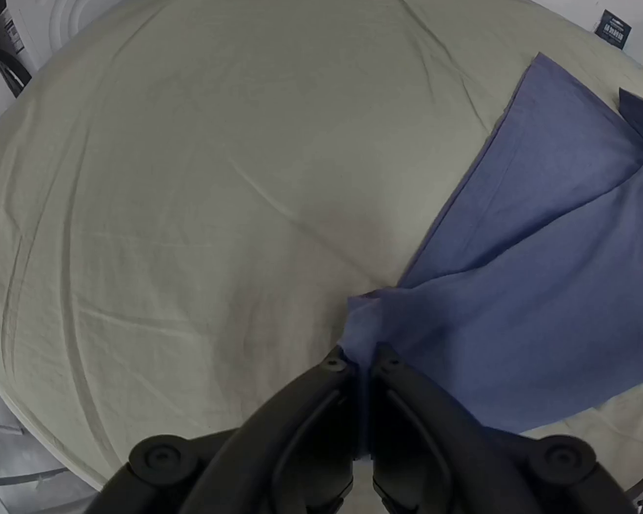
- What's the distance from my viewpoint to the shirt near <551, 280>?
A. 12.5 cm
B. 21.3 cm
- A.
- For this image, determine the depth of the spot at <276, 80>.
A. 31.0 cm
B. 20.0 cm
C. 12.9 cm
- B.
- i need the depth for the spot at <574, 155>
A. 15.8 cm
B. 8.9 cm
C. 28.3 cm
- A.
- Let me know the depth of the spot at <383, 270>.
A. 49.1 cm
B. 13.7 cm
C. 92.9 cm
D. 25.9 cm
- B.
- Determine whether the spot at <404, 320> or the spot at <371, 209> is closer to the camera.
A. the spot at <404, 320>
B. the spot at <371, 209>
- A.
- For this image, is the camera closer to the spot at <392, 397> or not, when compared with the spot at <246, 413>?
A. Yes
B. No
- A.
